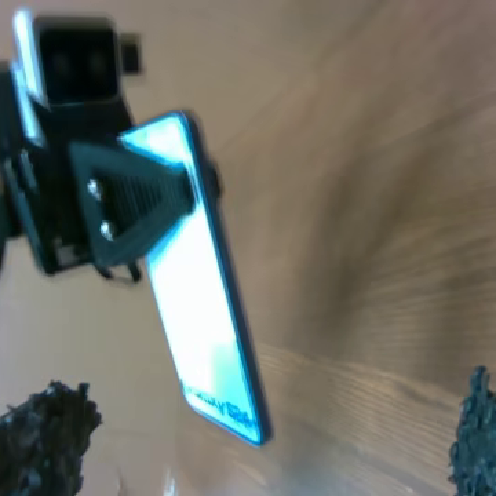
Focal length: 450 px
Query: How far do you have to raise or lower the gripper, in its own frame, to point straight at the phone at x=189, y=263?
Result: down by 2.0 cm
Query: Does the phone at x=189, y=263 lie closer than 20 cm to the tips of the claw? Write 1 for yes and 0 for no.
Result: 1
